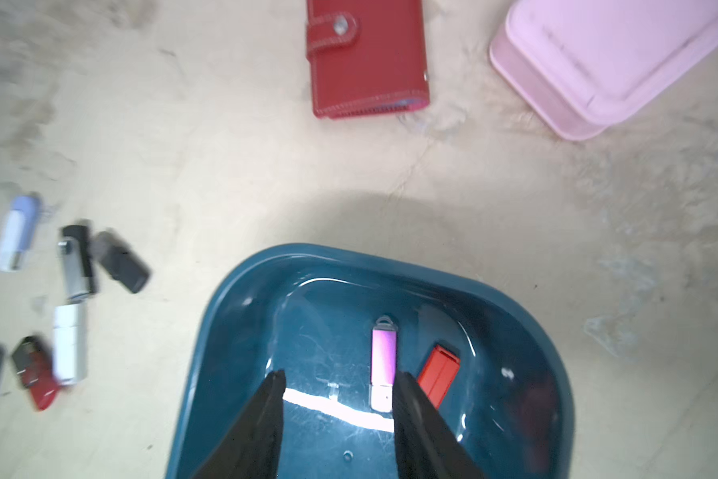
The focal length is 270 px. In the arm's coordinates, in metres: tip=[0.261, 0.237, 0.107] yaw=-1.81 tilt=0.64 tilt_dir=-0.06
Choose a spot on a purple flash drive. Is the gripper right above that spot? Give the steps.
Purple flash drive: pixel (384, 331)
Spot straight below the gripper: (358, 338)
Gap right in the picture: about 0.017 m
Gap up in the picture: about 0.006 m
Picture right, in the arm's axes = (cos(yaw), sin(yaw)) = (cos(-1.81), sin(-1.81)) = (-0.237, -0.972)
Picture up, in the arm's axes = (-sin(yaw), cos(yaw)) = (0.972, -0.237)
Move = gap right * picture right + gap up * picture up = 0.017 * (-0.237, -0.972) + 0.006 * (0.972, -0.237) = (0.002, -0.018) m
Goal = tip + move = (0.261, 0.237) + (0.002, -0.018) = (0.263, 0.219) m
Length of the move = sqrt(0.002^2 + (-0.018)^2) = 0.018 m
Lined up (within 0.02 m)? 0.018 < 0.02, so yes
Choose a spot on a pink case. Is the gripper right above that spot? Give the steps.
Pink case: pixel (587, 55)
Spot straight below the gripper: (358, 338)
Gap right in the picture: about 0.133 m
Gap up in the picture: about 0.153 m
Picture right, in the arm's axes = (cos(yaw), sin(yaw)) = (cos(-1.81), sin(-1.81)) = (-0.237, -0.972)
Picture up, in the arm's axes = (-sin(yaw), cos(yaw)) = (0.972, -0.237)
Move = gap right * picture right + gap up * picture up = 0.133 * (-0.237, -0.972) + 0.153 * (0.972, -0.237) = (0.117, -0.166) m
Goal = tip + move = (0.261, 0.237) + (0.117, -0.166) = (0.378, 0.071) m
Length of the move = sqrt(0.117^2 + (-0.166)^2) = 0.203 m
Lined up (within 0.02 m)? 0.203 >= 0.02, so no
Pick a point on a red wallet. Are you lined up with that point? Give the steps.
Red wallet: pixel (365, 46)
Spot straight below the gripper: (358, 338)
Gap right in the picture: about 0.008 m
Gap up in the picture: about 0.182 m
Picture right, in the arm's axes = (cos(yaw), sin(yaw)) = (cos(-1.81), sin(-1.81)) = (-0.237, -0.972)
Picture up, in the arm's axes = (-sin(yaw), cos(yaw)) = (0.972, -0.237)
Move = gap right * picture right + gap up * picture up = 0.008 * (-0.237, -0.972) + 0.182 * (0.972, -0.237) = (0.175, -0.051) m
Goal = tip + move = (0.261, 0.237) + (0.175, -0.051) = (0.436, 0.186) m
Length of the move = sqrt(0.175^2 + (-0.051)^2) = 0.182 m
Lined up (within 0.02 m)? 0.182 >= 0.02, so no
